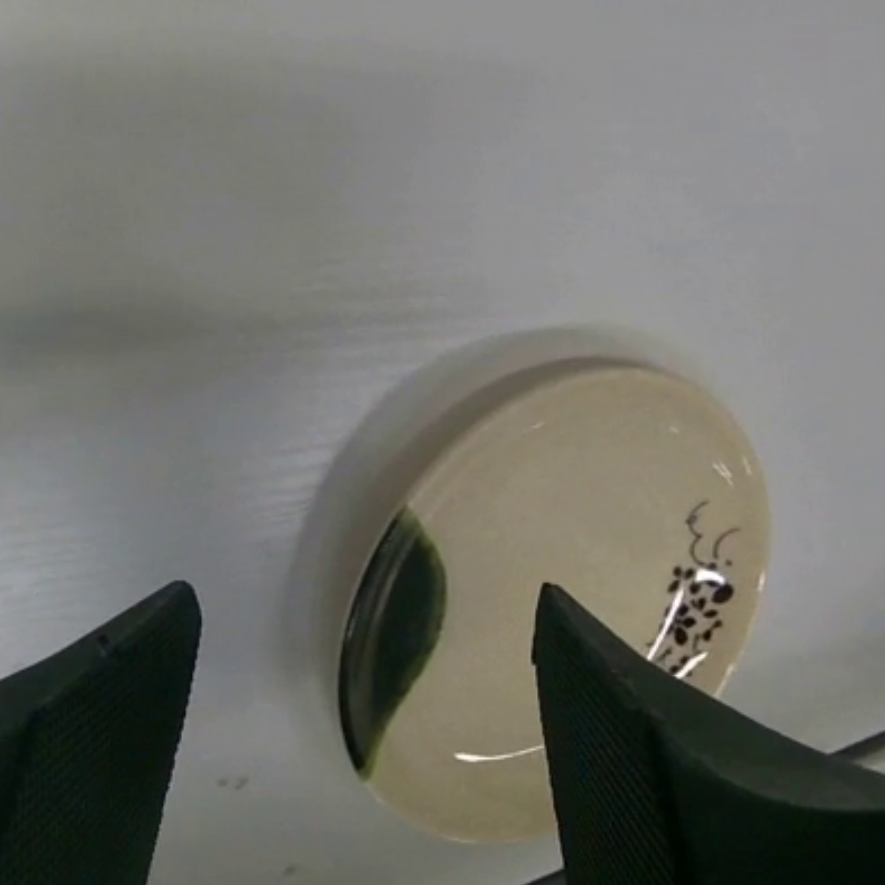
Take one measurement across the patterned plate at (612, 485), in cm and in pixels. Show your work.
True span ≈ 15.7 cm
Edge pixels: (353, 759), (743, 436)
Span in the image = √((743 − 353)² + (759 − 436)²) = 506 px
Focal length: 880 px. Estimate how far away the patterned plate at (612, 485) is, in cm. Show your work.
Depth = focal length × true span ÷ span in the image = 880 × 15.7 ÷ 506 = 27.3 cm
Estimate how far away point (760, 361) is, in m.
0.28
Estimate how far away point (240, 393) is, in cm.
20.5
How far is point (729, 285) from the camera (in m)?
0.26
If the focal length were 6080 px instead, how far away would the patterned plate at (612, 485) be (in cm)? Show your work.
Depth = focal length × true span ÷ span in the image = 6080 × 15.7 ÷ 506 = 188.6 cm
